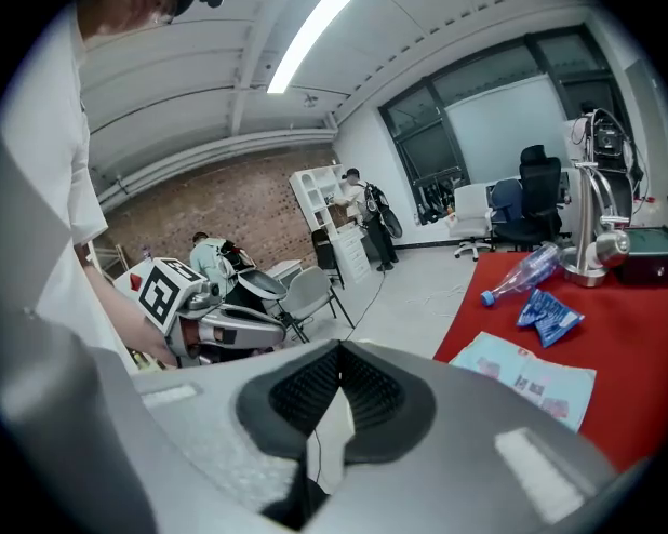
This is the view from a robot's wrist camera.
Operator: Distance from camera: which is greater, the point at (346, 136) or the point at (346, 352)?
Robot: point at (346, 136)
Operator: What is the distance between the camera and the point at (365, 178)? [m] Digits only.
Robot: 2.71
Operator: I need to know: is the point at (261, 196) over 3 metres from the camera?
Robot: No
Operator: Tell me the depth offset from the point at (208, 317) to the point at (418, 137). [m] Digits only.
Robot: 1.82
Operator: How far off is the point at (346, 352) from the point at (346, 136)? [m] Digits only.
Robot: 3.44
Operator: What depth would a depth sensor at the camera report for the point at (335, 196)? [m] Digits only.
Robot: 2.66
Operator: What distance is there between the point at (335, 196) and the point at (208, 317)? [m] Digits only.
Robot: 2.81
